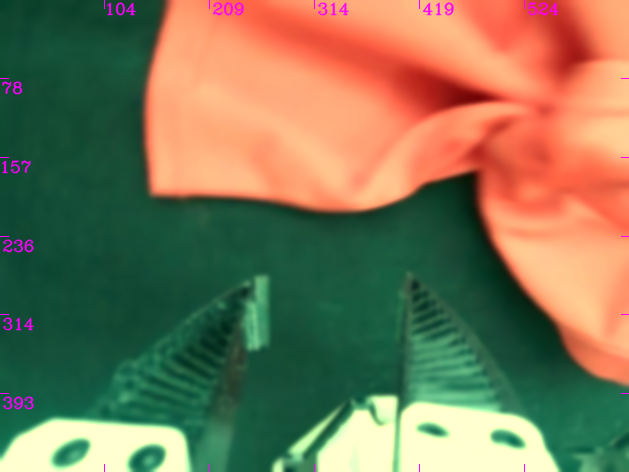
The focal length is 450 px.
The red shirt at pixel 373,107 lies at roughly 0.207 metres from the camera.
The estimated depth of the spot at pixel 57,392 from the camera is 0.262 metres.
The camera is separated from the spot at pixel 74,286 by 0.237 metres.
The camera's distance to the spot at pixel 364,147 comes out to 0.212 metres.
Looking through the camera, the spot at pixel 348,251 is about 0.229 metres away.
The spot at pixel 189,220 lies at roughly 0.224 metres from the camera.
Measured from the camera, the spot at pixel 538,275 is 0.220 metres away.
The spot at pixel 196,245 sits 0.229 metres from the camera.
